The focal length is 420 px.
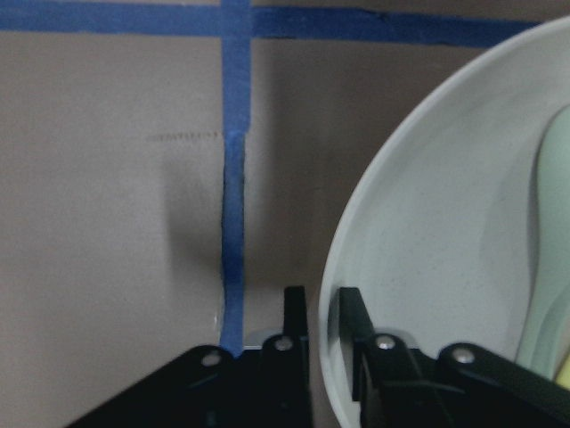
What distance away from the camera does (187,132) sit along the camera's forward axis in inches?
6.12

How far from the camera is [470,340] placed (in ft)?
0.619

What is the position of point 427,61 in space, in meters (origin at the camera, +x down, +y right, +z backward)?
(-0.057, 0.050, -0.156)

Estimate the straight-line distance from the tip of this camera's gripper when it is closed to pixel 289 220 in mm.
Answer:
38

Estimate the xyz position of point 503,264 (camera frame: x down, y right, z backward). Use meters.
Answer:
(0.022, 0.091, -0.179)

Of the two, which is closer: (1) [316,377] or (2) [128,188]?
(2) [128,188]

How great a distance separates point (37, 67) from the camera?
5.67 inches

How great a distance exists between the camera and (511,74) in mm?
151

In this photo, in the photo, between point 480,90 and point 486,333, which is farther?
point 486,333

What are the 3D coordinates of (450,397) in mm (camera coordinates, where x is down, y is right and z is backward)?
(44, 38, -99)

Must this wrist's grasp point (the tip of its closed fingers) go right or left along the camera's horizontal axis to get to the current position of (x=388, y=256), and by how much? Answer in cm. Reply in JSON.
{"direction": "right", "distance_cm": 2.9}

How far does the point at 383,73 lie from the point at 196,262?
10.3cm

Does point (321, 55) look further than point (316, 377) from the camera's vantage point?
No

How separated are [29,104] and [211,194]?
0.231 feet

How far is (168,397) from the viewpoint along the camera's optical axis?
0.300 feet

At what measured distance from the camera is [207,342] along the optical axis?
0.178 metres

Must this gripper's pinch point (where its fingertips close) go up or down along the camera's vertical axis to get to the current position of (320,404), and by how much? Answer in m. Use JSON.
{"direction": "down", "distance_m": 0.050}

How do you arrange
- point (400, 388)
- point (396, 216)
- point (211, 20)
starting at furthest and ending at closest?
point (396, 216), point (211, 20), point (400, 388)

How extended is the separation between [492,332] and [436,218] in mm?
63

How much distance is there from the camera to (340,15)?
14.9 centimetres

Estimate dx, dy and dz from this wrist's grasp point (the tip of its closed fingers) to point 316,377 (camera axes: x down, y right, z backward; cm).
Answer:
(3.6, 0.0, -2.8)

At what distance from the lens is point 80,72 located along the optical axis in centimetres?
14.7

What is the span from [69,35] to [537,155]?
0.592 ft

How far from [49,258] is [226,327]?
0.075 metres

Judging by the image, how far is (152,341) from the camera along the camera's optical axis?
0.176 m

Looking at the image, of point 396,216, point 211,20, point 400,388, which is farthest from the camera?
point 396,216
